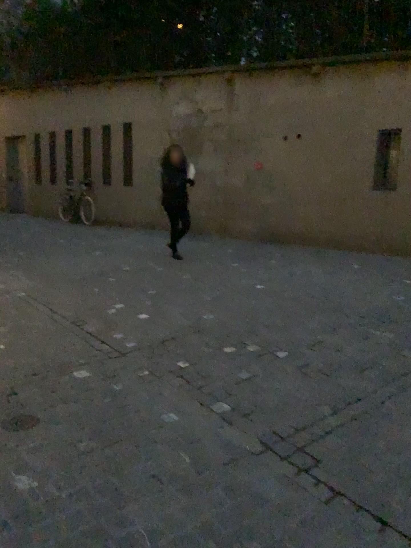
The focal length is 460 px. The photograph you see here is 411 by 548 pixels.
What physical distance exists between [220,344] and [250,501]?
1.81 meters

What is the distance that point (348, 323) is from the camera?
4094 mm

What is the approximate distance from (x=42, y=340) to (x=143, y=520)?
2.25 m

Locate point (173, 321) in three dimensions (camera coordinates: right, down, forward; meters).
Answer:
(-0.29, 0.50, 4.26)

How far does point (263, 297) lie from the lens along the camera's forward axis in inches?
196

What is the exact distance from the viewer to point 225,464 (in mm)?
2135

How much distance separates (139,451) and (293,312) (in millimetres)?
2554

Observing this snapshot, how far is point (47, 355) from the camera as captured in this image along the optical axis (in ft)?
11.1

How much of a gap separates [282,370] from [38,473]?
1703 mm

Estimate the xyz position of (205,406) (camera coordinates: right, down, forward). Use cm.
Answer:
(1, 82, 269)

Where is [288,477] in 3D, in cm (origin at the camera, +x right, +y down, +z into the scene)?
(38, 94, 205)

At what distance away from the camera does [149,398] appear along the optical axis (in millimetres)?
2781

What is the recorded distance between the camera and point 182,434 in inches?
94.4

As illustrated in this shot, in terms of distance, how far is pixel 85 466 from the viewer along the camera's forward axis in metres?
2.07

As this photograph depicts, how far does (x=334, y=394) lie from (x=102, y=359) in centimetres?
163

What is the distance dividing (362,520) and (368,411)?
0.90 m

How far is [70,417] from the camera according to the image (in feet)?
8.29

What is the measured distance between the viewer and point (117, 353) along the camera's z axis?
3.47 metres
